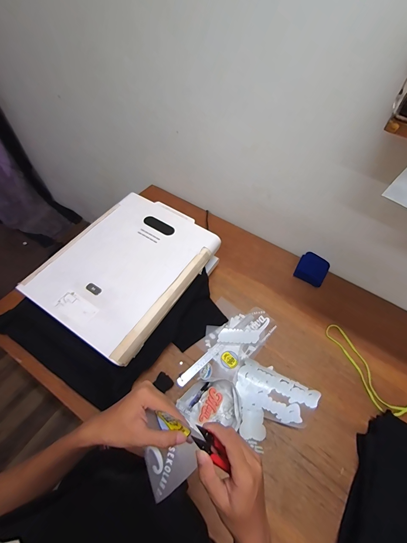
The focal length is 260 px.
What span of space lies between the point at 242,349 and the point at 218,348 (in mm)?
82

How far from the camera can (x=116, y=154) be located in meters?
1.70

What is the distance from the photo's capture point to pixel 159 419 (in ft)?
1.13

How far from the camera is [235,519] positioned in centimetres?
29.0

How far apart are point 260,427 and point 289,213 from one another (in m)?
0.79

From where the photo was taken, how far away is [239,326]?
87.9 centimetres

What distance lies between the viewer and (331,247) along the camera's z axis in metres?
1.03

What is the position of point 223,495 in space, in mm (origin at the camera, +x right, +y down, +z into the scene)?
(24, 263, 300)

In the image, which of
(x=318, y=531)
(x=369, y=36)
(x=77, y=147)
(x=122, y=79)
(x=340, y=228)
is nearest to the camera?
(x=318, y=531)

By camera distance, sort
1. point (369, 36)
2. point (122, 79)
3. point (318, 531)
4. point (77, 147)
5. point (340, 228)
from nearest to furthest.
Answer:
point (318, 531) → point (369, 36) → point (340, 228) → point (122, 79) → point (77, 147)

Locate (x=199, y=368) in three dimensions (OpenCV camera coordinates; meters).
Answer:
(-0.013, 0.302, 0.795)

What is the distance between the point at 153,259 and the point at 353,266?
2.580 feet

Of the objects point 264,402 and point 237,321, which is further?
point 237,321

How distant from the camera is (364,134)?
0.85 metres

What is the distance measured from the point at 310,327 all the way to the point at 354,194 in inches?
20.06

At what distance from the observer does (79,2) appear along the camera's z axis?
119.4 centimetres

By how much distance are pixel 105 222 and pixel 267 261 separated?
64.3 cm

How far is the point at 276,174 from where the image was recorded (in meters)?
1.06

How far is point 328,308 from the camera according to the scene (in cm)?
94.9

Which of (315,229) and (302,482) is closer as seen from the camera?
(302,482)

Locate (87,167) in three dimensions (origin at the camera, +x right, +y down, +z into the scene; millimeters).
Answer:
(-815, -729, 1802)

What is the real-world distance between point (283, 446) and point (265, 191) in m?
0.91
